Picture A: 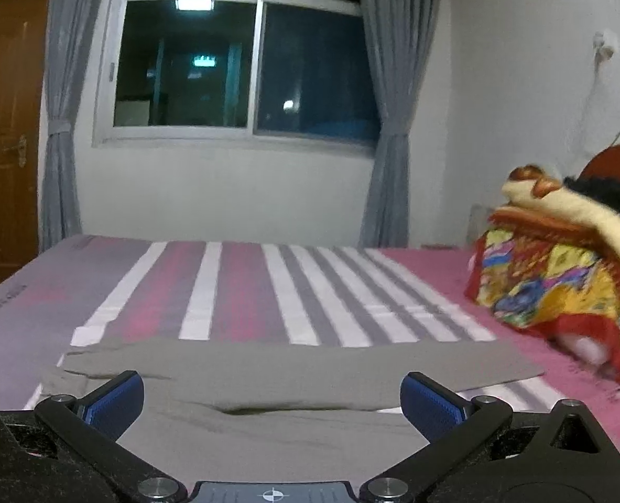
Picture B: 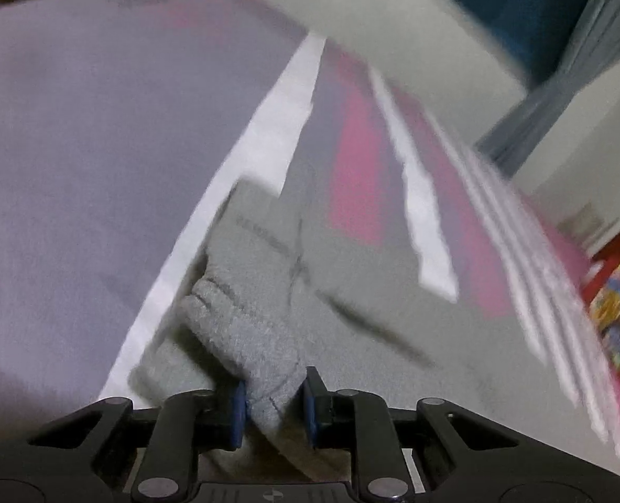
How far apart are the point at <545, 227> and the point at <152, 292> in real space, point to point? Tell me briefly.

Estimated: 4.3 ft.

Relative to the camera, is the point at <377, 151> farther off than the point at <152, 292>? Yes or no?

yes

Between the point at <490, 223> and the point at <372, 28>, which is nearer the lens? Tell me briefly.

The point at <490, 223>, by the look of it.

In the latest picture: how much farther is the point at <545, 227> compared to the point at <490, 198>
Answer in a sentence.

It's 1.1 ft farther away.

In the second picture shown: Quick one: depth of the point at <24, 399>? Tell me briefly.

Roughly 0.3 ft.

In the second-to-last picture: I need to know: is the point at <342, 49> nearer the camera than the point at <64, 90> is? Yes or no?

no

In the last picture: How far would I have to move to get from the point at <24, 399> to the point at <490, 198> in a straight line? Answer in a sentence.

It comes to 2.8 ft.

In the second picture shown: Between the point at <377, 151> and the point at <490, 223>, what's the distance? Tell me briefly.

Around 0.9 ft, point to point.

